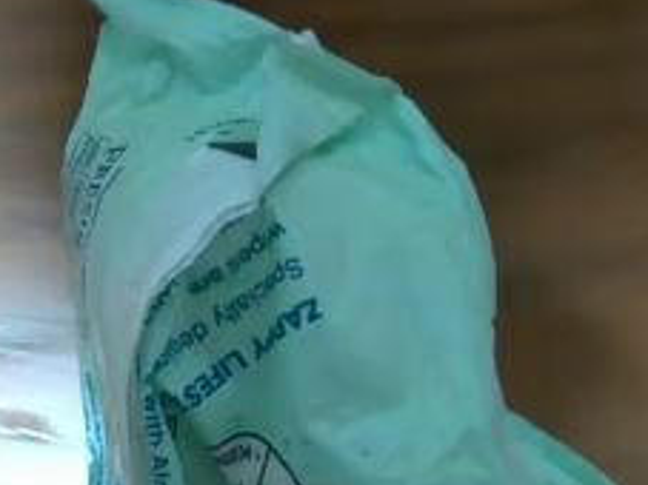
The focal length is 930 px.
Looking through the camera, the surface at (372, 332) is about 88 mm away.
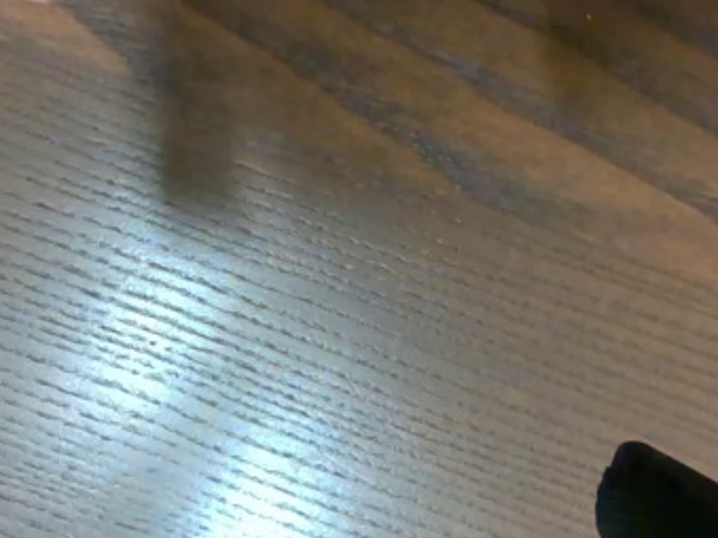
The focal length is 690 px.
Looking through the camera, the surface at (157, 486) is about 174 mm away.
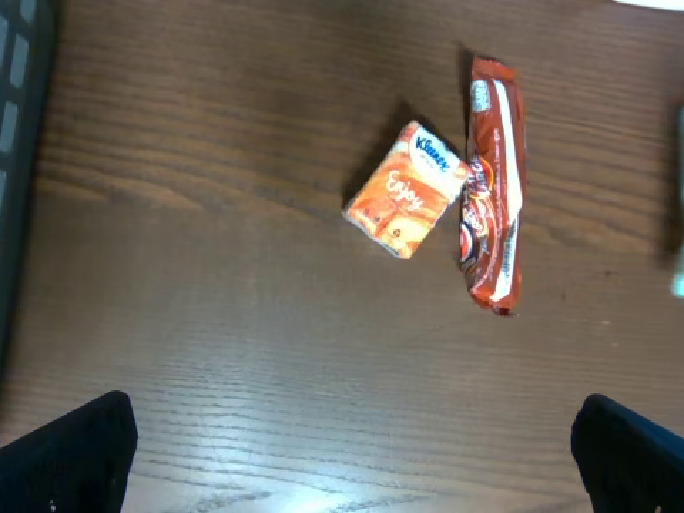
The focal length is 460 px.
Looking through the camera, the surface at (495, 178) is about 302 mm away.
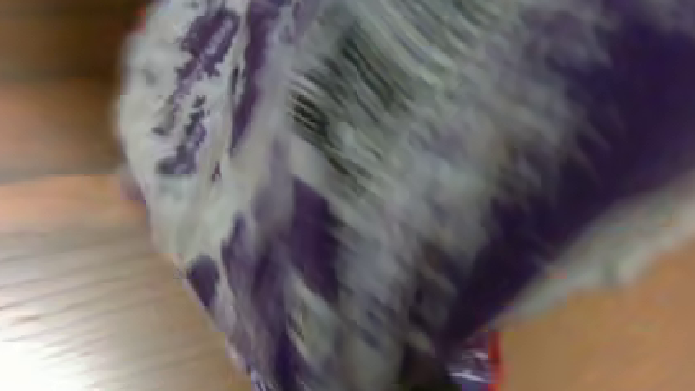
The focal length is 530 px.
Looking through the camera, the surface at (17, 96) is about 141 mm away.
